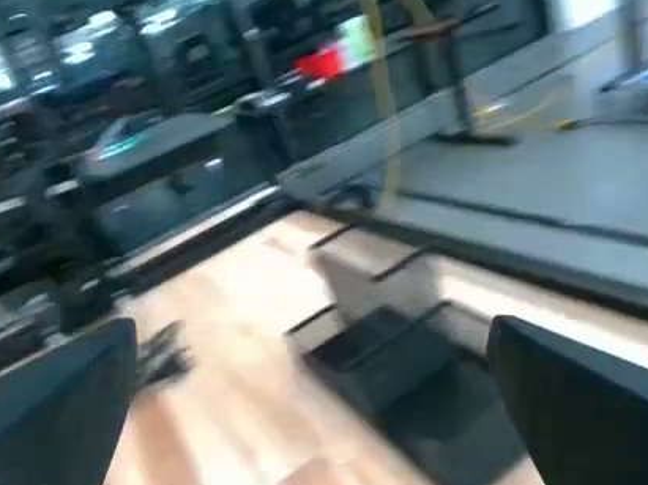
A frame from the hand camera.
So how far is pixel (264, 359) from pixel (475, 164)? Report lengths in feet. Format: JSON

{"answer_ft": 9.4}

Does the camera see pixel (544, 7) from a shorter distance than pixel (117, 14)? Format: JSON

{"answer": false}

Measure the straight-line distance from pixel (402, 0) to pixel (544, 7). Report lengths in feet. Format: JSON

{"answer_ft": 5.5}

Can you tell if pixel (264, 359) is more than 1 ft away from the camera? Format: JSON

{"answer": true}

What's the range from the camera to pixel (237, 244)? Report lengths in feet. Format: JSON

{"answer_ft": 2.6}

